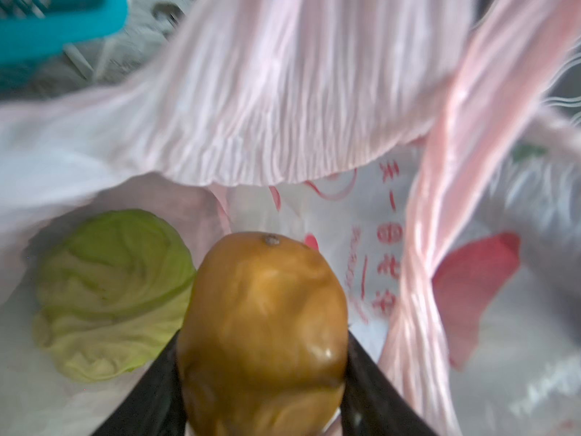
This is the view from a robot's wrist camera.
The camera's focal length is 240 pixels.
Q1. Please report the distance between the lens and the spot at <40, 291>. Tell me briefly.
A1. Along the camera's viewing axis, the spot at <40, 291> is 148 millimetres out.

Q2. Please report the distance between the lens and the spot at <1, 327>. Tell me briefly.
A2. Along the camera's viewing axis, the spot at <1, 327> is 138 millimetres out.

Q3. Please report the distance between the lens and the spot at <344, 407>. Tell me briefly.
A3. Along the camera's viewing axis, the spot at <344, 407> is 83 millimetres out.

